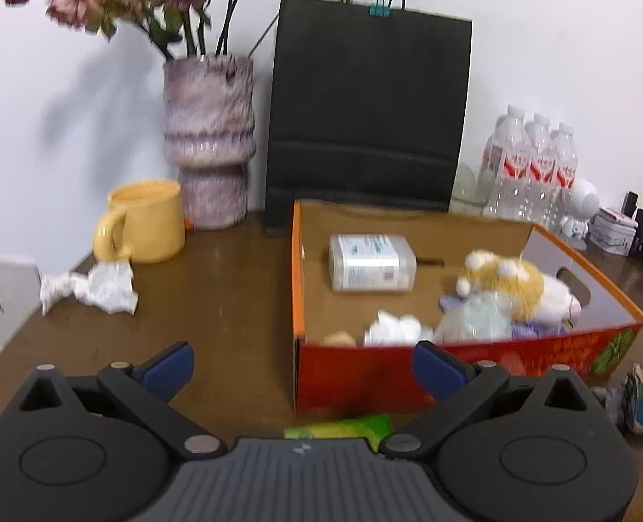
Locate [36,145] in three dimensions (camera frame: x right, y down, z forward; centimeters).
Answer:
(-56.5, -23.3, 47.9)

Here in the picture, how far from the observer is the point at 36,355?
217mm

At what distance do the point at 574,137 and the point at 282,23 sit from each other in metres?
0.58

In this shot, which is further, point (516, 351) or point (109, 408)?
point (516, 351)

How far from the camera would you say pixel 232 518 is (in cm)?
3.9

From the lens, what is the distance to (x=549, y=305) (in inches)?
10.65

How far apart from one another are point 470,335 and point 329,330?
12.7 cm

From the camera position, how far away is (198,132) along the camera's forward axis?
38.5 cm

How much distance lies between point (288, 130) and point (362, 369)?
1.058 ft

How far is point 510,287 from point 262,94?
429mm

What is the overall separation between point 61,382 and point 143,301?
26.5 centimetres

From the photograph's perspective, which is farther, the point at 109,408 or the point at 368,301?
the point at 368,301

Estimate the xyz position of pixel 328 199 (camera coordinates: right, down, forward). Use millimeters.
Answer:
(9, -81, 453)

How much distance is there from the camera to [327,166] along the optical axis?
17.06 inches

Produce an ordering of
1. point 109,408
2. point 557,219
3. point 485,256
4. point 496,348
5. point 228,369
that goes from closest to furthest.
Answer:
1. point 109,408
2. point 496,348
3. point 228,369
4. point 485,256
5. point 557,219

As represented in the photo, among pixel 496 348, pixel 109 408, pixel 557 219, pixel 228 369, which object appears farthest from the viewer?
pixel 557 219

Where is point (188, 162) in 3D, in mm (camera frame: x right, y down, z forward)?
(-170, -127, 404)

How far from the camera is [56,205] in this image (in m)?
0.54

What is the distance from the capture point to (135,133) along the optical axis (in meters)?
0.50

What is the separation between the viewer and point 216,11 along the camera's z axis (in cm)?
41.3

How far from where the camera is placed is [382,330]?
0.842ft

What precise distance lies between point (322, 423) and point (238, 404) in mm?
60

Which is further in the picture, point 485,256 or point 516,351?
point 485,256
